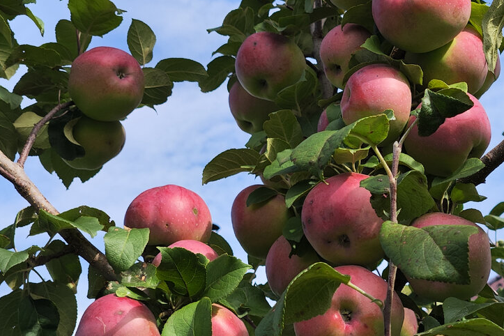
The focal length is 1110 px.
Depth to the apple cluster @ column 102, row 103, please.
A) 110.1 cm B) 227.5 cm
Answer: A
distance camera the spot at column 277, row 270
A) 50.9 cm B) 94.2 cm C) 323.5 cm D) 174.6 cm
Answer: B
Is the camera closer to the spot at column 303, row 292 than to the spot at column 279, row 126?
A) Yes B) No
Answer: A
